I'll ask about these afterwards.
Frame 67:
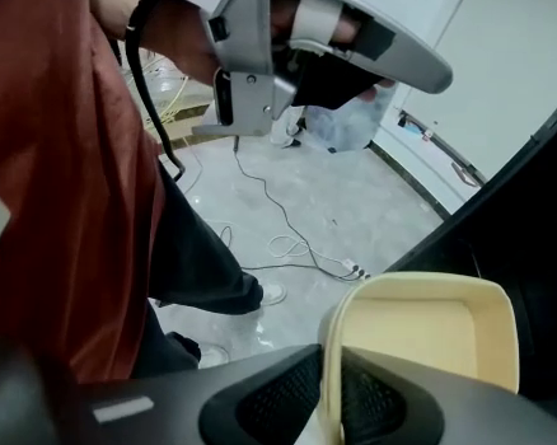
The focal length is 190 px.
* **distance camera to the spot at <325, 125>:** 1.6 meters.
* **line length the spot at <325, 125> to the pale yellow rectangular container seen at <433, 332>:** 1.8 meters.
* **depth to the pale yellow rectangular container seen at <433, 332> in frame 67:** 0.1 meters.
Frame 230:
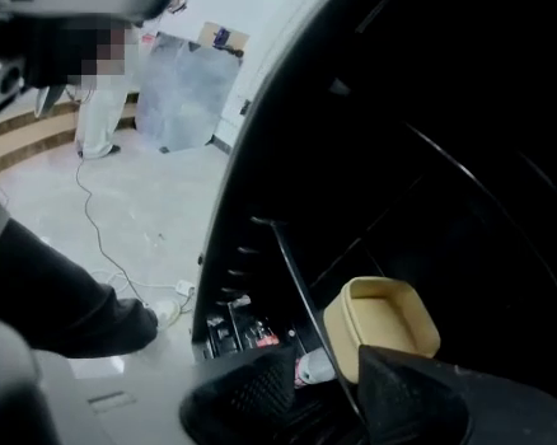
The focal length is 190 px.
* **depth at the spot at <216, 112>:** 1.6 meters.
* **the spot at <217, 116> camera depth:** 1.6 meters.
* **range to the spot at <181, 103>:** 1.3 meters.
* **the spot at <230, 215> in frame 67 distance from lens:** 1.1 meters.
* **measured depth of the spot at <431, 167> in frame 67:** 1.3 meters.
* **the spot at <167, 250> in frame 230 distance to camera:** 0.9 meters.
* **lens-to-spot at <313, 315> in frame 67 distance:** 0.8 meters.
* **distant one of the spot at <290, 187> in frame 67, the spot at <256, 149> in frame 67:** The spot at <256, 149> in frame 67.
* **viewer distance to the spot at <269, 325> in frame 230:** 0.5 meters.
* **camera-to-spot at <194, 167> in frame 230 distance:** 1.5 meters.
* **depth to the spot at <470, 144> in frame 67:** 1.0 meters.
